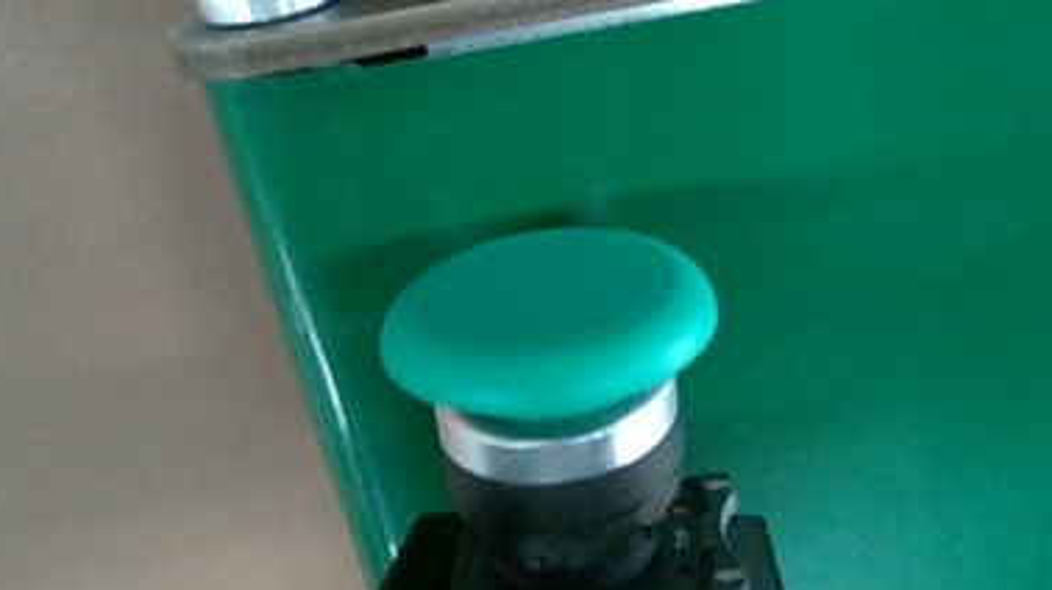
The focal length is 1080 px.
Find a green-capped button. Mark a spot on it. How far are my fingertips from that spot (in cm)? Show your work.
Where the fingertips would meet: pixel (592, 576), depth: about 16.4 cm
Green-capped button: pixel (549, 324), depth: about 12.3 cm
Forward = object depth - fingertip depth = 12.3 - 16.4 = -4.1 cm
Right of the fingertips: about -0.2 cm
Down from the fingertips: about -4.5 cm
Distance = sqrt(forward^2 + right^2 + down^2) = sqrt((-4.1)^2 + (-0.2)^2 + (-4.5)^2) = 6.1 cm
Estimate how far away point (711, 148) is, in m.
0.154
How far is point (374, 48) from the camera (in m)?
0.140
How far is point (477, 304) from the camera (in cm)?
12.9
